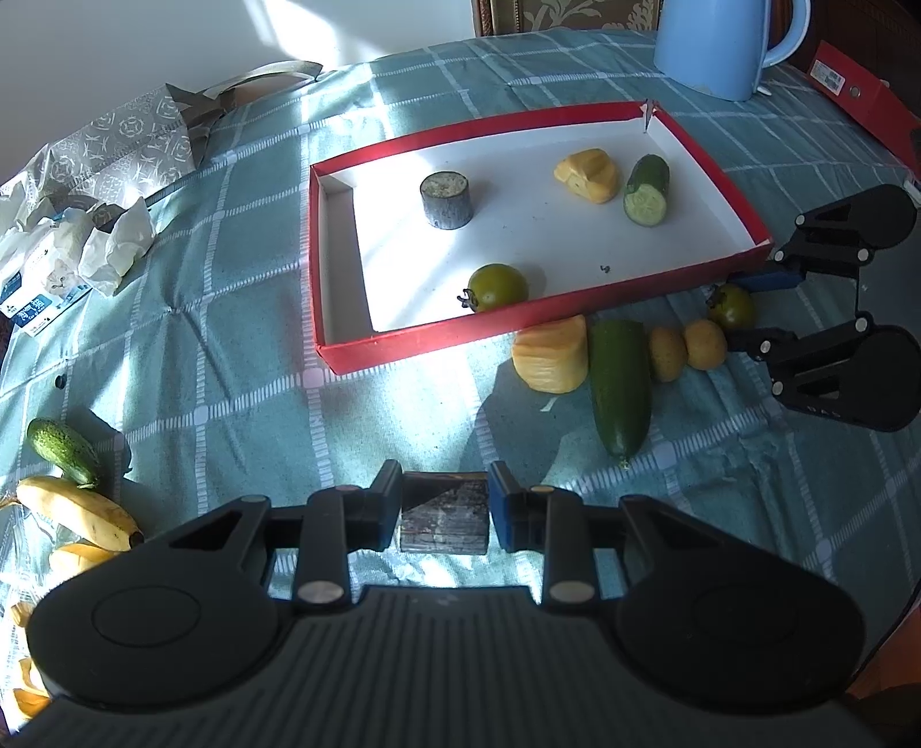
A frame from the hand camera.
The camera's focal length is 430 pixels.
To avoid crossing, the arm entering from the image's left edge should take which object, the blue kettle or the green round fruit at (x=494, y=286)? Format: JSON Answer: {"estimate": "the green round fruit"}
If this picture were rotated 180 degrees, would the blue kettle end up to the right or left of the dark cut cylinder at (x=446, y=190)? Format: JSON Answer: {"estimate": "left"}
